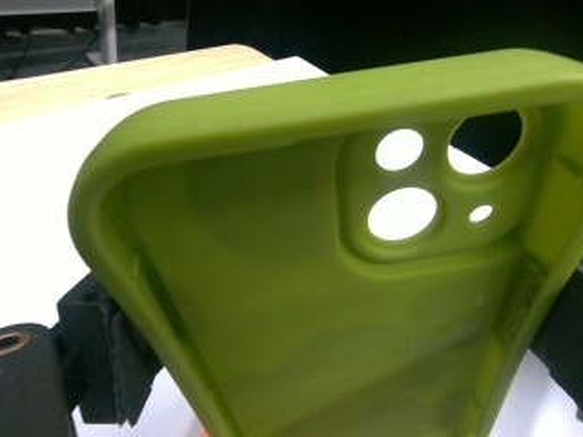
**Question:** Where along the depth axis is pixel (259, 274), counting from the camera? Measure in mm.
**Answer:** ~76 mm

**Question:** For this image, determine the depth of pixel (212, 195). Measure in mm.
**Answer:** ~65 mm

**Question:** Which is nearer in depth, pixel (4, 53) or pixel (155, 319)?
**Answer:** pixel (155, 319)

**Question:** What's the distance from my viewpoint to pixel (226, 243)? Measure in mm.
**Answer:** ~71 mm

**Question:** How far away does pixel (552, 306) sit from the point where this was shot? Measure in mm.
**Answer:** ~78 mm

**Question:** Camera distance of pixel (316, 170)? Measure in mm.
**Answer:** ~64 mm

